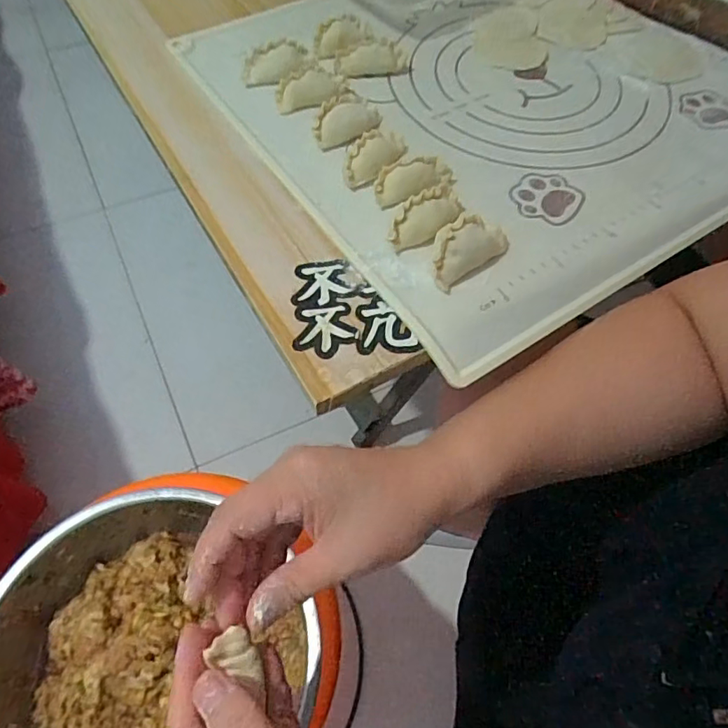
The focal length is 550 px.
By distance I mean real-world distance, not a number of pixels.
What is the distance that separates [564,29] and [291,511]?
0.495 m

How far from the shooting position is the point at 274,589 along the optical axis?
0.261 meters

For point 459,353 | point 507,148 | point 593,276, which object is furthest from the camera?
point 507,148

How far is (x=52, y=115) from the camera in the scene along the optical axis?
1193 millimetres

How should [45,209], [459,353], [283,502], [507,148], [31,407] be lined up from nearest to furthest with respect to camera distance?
1. [283,502]
2. [459,353]
3. [507,148]
4. [31,407]
5. [45,209]

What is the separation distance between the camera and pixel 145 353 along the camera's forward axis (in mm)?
949

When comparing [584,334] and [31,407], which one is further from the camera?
[31,407]

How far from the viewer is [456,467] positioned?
0.282 meters

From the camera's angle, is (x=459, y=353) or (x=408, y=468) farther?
(x=459, y=353)

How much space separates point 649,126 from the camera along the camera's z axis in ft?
1.429

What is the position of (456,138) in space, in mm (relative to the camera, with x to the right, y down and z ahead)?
(70, -171, 420)

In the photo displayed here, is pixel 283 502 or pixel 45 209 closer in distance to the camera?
pixel 283 502

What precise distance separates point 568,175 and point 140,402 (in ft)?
2.392

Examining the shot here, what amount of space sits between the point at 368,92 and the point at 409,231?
162 mm

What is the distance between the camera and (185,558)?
442 mm

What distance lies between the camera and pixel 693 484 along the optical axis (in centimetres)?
38.1

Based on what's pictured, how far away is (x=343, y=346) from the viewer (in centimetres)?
32.3

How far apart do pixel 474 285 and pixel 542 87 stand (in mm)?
230

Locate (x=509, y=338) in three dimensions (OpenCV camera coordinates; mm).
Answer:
(88, -15, 334)

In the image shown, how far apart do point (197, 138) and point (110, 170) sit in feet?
2.803

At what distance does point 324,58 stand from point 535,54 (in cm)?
18.3

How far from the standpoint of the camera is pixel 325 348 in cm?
32.7

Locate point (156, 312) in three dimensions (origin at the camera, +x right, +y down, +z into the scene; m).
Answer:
(-0.380, -0.094, 1.015)
